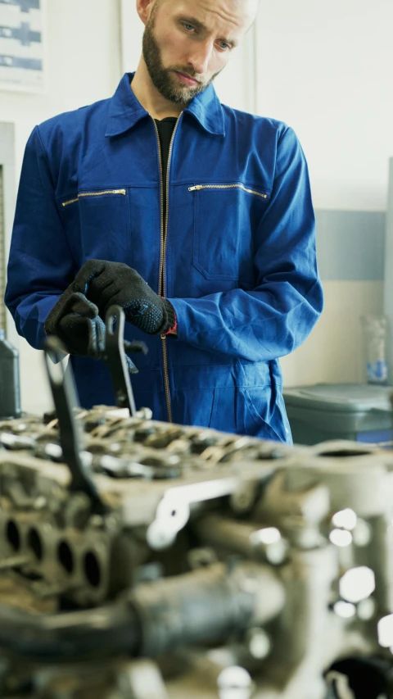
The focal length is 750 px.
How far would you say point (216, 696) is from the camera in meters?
0.51

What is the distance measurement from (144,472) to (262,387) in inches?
39.2

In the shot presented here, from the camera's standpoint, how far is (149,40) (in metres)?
1.55

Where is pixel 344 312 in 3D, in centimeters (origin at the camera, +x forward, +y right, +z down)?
(338, 67, -17)

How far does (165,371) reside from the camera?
152cm

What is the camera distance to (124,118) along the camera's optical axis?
1.59 m

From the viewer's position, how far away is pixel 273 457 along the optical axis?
26.0 inches

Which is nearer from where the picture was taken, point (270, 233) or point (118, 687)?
point (118, 687)

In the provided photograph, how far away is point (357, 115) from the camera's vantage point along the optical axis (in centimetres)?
336

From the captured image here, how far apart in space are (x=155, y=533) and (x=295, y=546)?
0.11 m

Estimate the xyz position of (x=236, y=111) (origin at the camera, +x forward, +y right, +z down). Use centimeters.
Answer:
(168, 9, -53)

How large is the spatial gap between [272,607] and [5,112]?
239 centimetres

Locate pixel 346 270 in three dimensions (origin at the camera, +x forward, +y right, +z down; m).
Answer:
(3.38, 0.68, -0.36)

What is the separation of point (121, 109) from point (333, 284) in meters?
1.93

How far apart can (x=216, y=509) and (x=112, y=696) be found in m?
0.19

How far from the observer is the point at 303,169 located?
63.9 inches

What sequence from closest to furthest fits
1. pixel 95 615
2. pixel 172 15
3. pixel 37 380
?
pixel 95 615, pixel 172 15, pixel 37 380

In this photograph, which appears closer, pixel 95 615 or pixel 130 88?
pixel 95 615

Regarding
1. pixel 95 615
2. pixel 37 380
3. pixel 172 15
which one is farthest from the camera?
pixel 37 380

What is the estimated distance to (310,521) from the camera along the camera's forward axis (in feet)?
1.89

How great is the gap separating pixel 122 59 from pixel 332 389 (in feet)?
4.95

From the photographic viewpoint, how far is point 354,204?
338cm

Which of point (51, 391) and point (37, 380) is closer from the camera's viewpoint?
point (51, 391)
